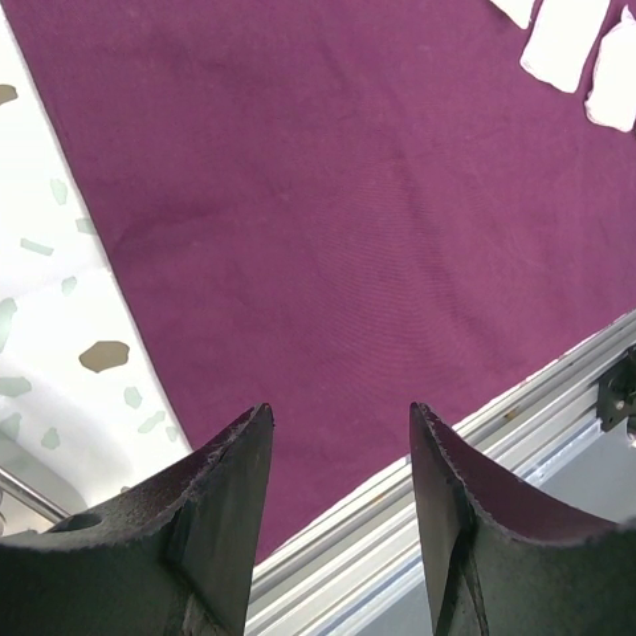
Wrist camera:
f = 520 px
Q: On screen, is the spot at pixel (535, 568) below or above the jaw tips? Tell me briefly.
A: The spot at pixel (535, 568) appears below the jaw tips in the 2D image.
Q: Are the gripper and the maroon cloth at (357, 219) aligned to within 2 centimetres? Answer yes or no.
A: no
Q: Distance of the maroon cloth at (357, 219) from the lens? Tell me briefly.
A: Seen from the camera, the maroon cloth at (357, 219) lies at a depth of 25.9 centimetres.
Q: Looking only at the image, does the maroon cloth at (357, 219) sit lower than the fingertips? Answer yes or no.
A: No.
